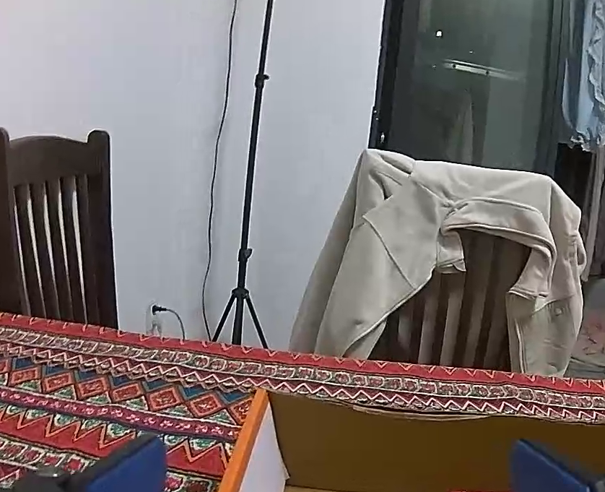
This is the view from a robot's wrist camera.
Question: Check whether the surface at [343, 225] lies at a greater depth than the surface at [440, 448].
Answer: Yes

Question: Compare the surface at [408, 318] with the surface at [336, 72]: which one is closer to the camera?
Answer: The surface at [408, 318]

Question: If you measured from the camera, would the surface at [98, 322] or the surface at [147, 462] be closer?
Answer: The surface at [147, 462]

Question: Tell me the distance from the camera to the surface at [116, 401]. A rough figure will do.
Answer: Around 43 centimetres

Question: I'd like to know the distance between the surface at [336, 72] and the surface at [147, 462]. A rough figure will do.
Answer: Around 176 centimetres

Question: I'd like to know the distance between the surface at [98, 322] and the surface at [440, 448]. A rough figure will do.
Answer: Around 87 centimetres

